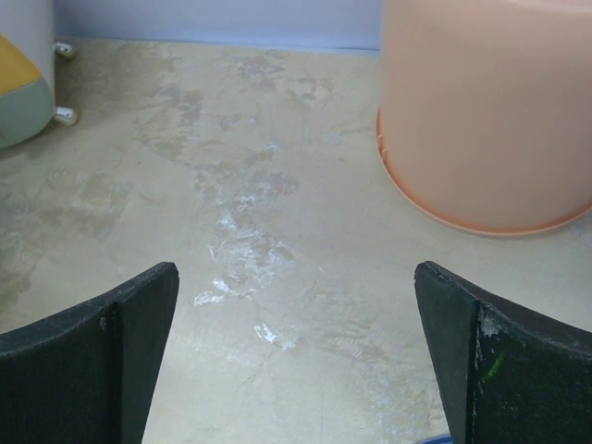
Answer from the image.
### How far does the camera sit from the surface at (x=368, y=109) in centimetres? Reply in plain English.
The distance from the camera to the surface at (x=368, y=109) comes out to 46.1 cm.

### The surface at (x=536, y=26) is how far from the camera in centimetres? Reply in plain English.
Seen from the camera, the surface at (x=536, y=26) lies at a depth of 18.2 cm.

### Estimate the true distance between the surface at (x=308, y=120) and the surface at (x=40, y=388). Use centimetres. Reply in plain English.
From the surface at (x=308, y=120) to the surface at (x=40, y=388) it is 43.4 cm.

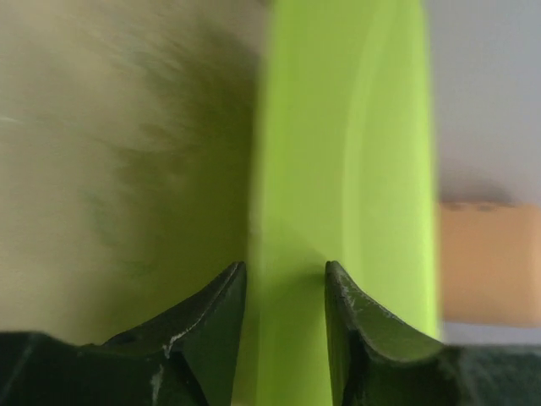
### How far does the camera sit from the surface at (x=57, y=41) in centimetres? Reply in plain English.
The distance from the camera to the surface at (x=57, y=41) comes out to 21.3 cm.

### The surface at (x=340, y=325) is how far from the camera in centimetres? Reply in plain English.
Seen from the camera, the surface at (x=340, y=325) lies at a depth of 9.2 cm.

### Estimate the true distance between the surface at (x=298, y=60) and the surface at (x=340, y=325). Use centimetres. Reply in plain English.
From the surface at (x=298, y=60) to the surface at (x=340, y=325) it is 12.3 cm.

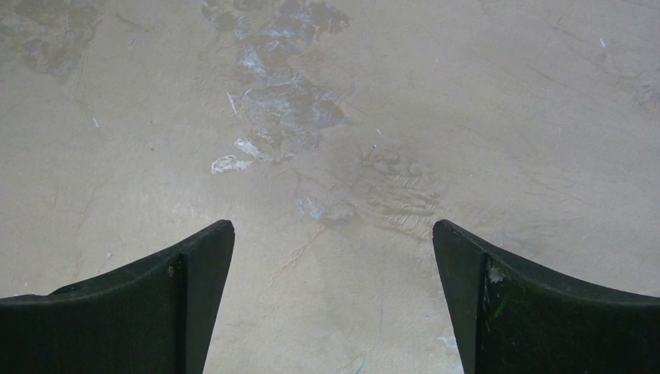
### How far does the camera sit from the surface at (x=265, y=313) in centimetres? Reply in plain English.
The distance from the camera to the surface at (x=265, y=313) comes out to 26.1 cm.

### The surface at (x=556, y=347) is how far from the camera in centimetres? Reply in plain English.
Seen from the camera, the surface at (x=556, y=347) lies at a depth of 6.7 cm.

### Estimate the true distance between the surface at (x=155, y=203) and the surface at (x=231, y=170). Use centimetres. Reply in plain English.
From the surface at (x=155, y=203) to the surface at (x=231, y=170) it is 6.7 cm.

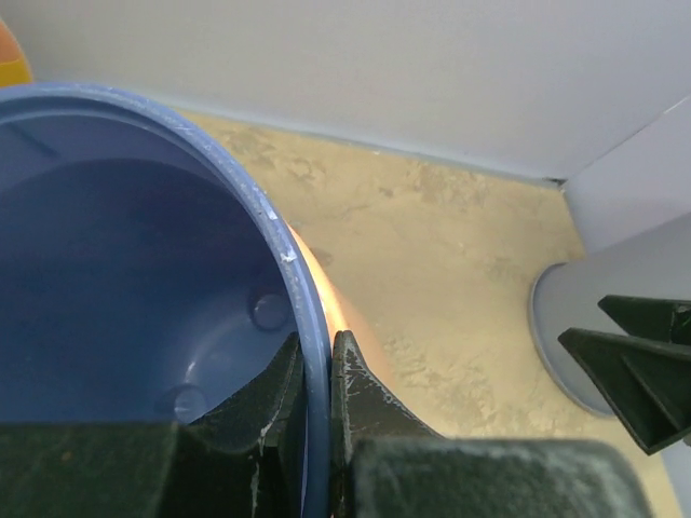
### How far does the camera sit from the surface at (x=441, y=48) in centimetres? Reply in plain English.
The distance from the camera to the surface at (x=441, y=48) comes out to 57.5 cm.

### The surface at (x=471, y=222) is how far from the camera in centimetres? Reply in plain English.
Seen from the camera, the surface at (x=471, y=222) lies at a depth of 71.9 cm.

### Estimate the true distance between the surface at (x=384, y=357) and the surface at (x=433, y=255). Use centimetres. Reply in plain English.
From the surface at (x=384, y=357) to the surface at (x=433, y=255) it is 18.3 cm.

